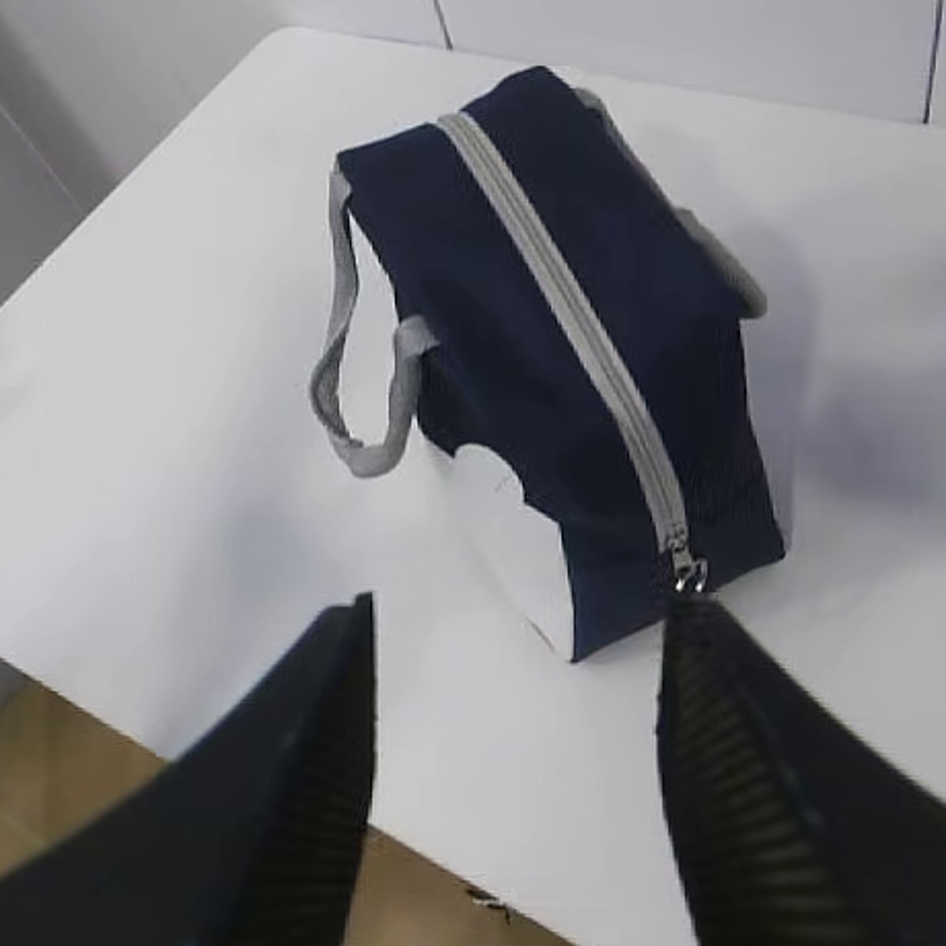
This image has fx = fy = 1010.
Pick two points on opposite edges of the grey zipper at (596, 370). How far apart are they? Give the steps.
Physical span ≈ 24.2 cm
Edges: (463, 114), (704, 575)
Span in the image = √((704 - 463)² + (575 - 114)²) = 520 px
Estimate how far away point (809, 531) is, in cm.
55.5
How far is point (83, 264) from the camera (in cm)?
83.4
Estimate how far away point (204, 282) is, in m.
0.79
